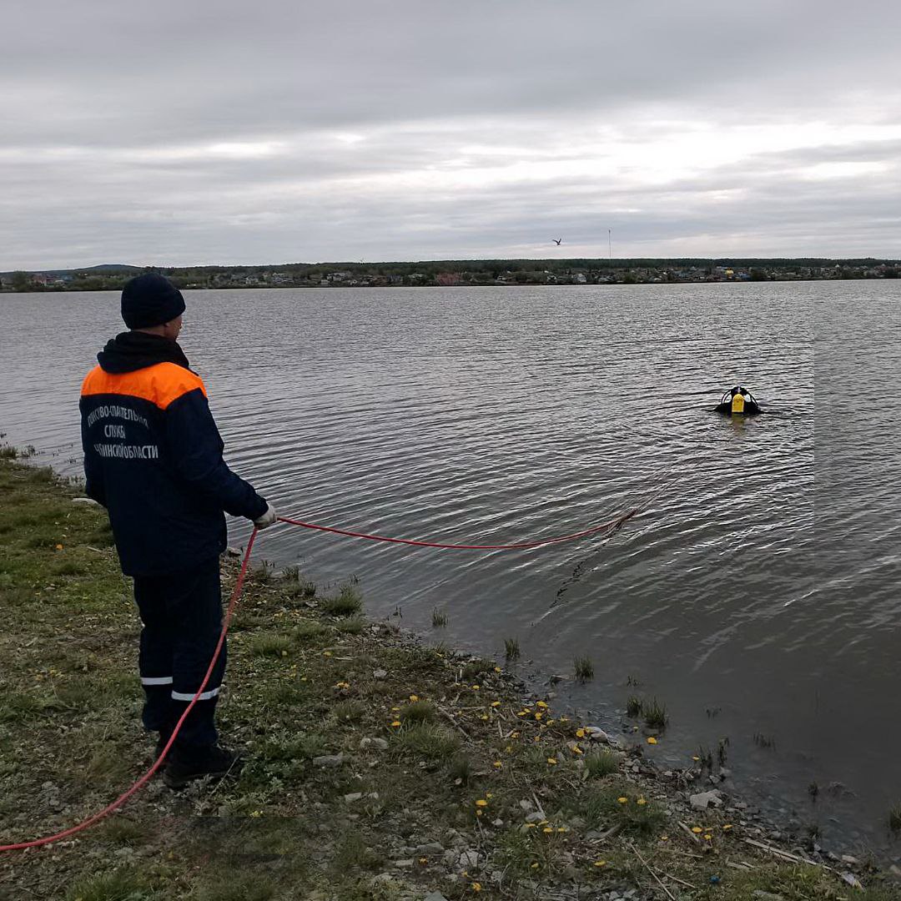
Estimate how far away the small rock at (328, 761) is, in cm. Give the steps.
Edge pixels: (312, 762), (344, 759)
Physical size ≈ 24.5 cm
Size in pixels = √((344 − 312)² + (762 − 759)²) = 32 px
Focal length ≈ 830 px
Distance = focal length × physical size ÷ size in pixels = 830 × 24.5 ÷ 32 = 635.5 cm
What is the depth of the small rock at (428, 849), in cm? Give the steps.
Edge pixels: (416, 850), (443, 848)
Physical size ≈ 17.5 cm
Size in pixels = √((443 − 416)² + (850 − 848)²) = 27 px
Distance = focal length × physical size ÷ size in pixels = 830 × 17.5 ÷ 27 = 538.0 cm
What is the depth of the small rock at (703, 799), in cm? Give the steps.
Edge pixels: (689, 802), (722, 793)
Physical size ≈ 27.3 cm
Size in pixels = √((722 − 689)² + (802 − 793)²) = 34 px
Distance = focal length × physical size ÷ size in pixels = 830 × 27.3 ÷ 34 = 666.4 cm
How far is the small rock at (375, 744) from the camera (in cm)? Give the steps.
Edge pixels: (359, 742), (388, 745)
Physical size ≈ 23.3 cm
Size in pixels = √((388 − 359)² + (745 − 742)²) = 29 px
Distance = focal length × physical size ÷ size in pixels = 830 × 23.3 ÷ 29 = 666.9 cm
